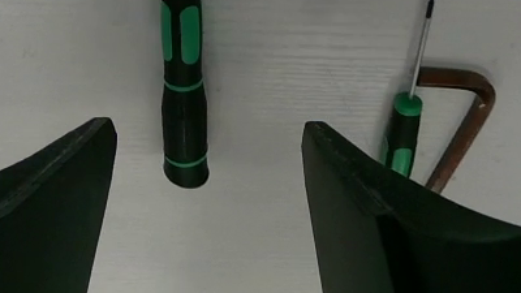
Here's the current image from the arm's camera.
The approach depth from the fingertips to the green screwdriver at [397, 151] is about 20 millimetres.
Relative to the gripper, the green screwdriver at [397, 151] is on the right.
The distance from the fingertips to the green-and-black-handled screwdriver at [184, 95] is 25 millimetres.
